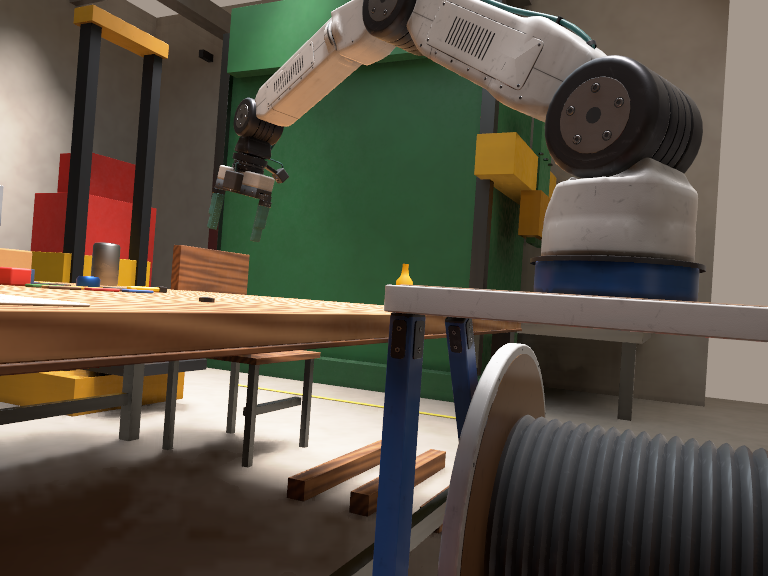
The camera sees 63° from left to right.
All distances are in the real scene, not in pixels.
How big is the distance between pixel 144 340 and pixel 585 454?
2.019 ft

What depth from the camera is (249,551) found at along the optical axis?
195.8 centimetres

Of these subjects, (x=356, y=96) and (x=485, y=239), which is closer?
(x=485, y=239)

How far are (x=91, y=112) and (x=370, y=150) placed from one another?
2.494 metres

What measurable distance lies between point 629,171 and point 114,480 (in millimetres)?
2504

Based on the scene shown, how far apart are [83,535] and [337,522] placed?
828mm

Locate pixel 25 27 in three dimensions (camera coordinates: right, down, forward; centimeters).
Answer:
(-415.7, -302.0, 732.1)

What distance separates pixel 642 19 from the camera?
6295 millimetres

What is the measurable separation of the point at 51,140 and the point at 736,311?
28.120ft

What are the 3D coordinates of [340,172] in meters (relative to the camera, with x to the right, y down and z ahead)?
(-0.407, -1.080, 5.903)

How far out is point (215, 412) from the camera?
406.3cm

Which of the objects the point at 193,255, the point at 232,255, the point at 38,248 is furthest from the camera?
the point at 38,248

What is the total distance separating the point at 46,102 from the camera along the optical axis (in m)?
7.613

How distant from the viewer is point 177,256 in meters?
3.079

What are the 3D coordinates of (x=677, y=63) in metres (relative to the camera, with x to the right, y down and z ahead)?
(2.855, -2.184, 6.142)

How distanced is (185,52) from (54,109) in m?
2.009

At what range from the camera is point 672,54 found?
20.225ft

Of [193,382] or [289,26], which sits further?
[289,26]

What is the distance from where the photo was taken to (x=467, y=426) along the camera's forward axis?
84.0cm

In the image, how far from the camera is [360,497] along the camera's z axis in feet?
7.715

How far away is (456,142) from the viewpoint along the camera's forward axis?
5429 mm

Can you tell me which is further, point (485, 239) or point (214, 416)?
point (485, 239)

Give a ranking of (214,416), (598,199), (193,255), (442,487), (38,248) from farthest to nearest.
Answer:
(38,248) > (214,416) > (193,255) > (442,487) > (598,199)
